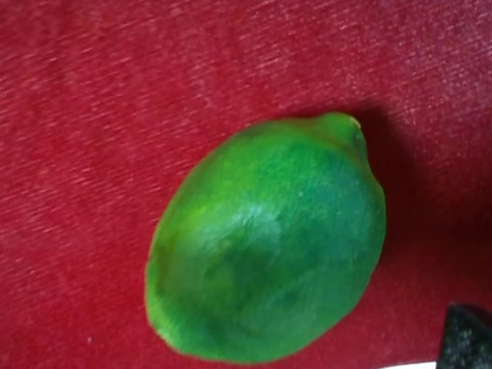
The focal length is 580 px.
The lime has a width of 6.9 cm.
